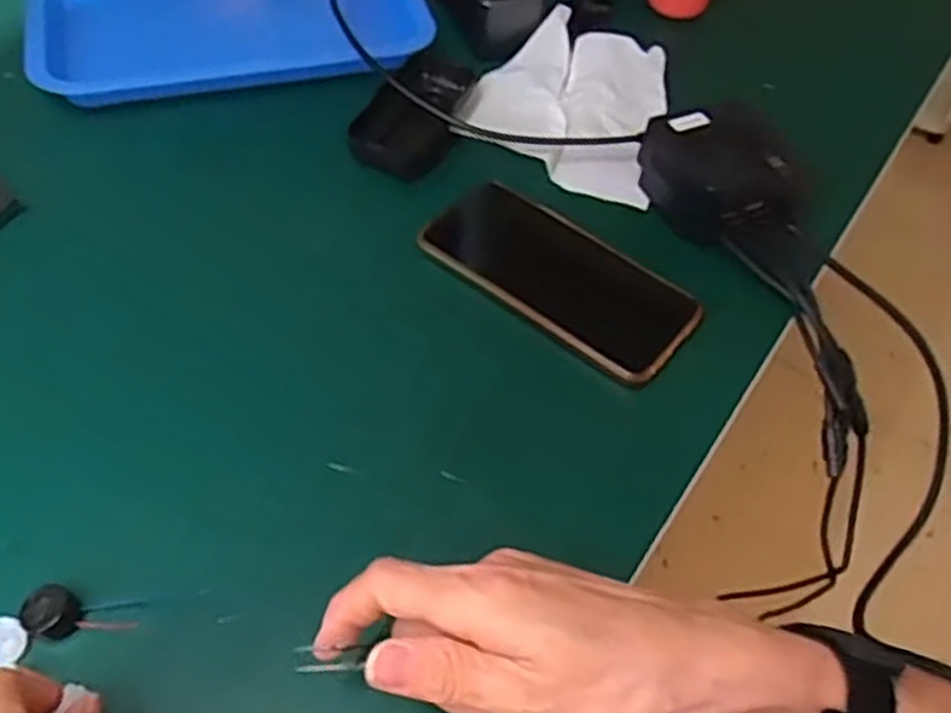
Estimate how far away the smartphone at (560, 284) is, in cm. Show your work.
Edge pixels: (451, 204), (675, 353)
Actual size across the view ≈ 16.0 cm
Apparent size = √((675 − 451)² + (353 − 204)²) = 269 px
Focal length ≈ 880 px
Depth = focal length × actual size / apparent size = 880 × 16.0 / 269 = 52.3 cm
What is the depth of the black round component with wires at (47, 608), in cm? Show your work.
Edge pixels: (17, 615), (85, 615)
Actual size across the view ≈ 2.9 cm
Apparent size = 85 − 17 = 68 px
Depth = focal length × actual size / apparent size = 880 × 2.9 / 68 = 37.5 cm
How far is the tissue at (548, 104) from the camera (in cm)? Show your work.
Edge pixels: (454, 115), (648, 200)
Actual size across the view ≈ 15.1 cm
Apparent size = √((648 − 454)² + (200 − 115)²) = 212 px
Depth = focal length × actual size / apparent size = 880 × 15.1 / 212 = 62.7 cm
